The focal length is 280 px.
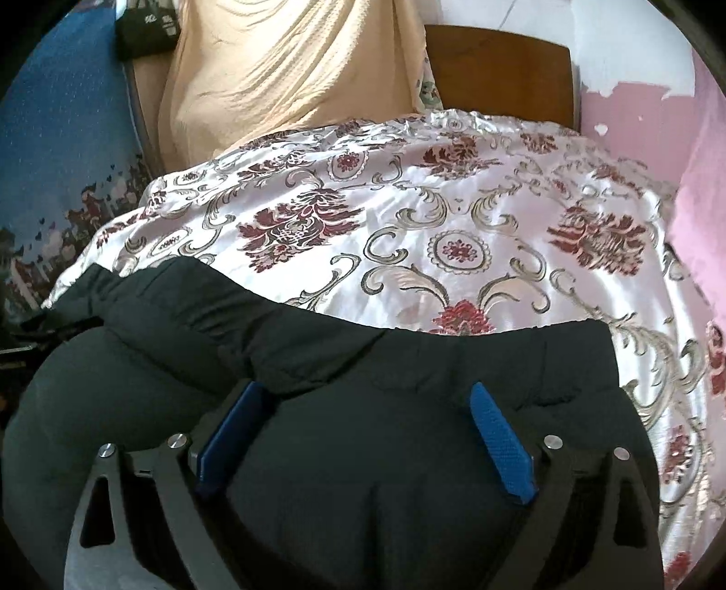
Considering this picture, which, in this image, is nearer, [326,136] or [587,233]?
[587,233]

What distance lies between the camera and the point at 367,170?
433 millimetres

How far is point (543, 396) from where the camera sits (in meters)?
0.112

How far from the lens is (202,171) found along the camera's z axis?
506mm

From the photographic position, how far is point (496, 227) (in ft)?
0.945

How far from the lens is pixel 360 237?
0.292 metres

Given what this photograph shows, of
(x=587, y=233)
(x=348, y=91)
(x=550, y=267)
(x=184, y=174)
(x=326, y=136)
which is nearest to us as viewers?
(x=550, y=267)

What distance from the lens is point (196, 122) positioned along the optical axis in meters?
0.794

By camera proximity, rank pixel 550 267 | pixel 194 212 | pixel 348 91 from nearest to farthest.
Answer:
pixel 550 267 → pixel 194 212 → pixel 348 91

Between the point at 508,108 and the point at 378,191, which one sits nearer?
the point at 378,191

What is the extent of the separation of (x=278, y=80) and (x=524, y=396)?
3.789 ft

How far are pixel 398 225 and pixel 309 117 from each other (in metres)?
0.730

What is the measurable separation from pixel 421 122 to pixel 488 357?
100.2 centimetres

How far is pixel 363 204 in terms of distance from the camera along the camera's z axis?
0.350 m

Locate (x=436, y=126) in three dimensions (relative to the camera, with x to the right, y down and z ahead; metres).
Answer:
(0.262, -0.612, 0.858)

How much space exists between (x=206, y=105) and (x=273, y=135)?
450 millimetres

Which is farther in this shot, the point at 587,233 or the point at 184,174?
the point at 184,174

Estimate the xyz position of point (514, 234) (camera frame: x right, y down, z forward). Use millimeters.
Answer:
(169, -69, 277)

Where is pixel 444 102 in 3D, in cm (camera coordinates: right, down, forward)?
(36.5, -88.0, 101.9)

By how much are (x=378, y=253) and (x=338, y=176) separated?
228 mm

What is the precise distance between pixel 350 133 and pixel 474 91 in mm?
690

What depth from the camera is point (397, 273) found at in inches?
9.52

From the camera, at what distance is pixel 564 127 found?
875mm
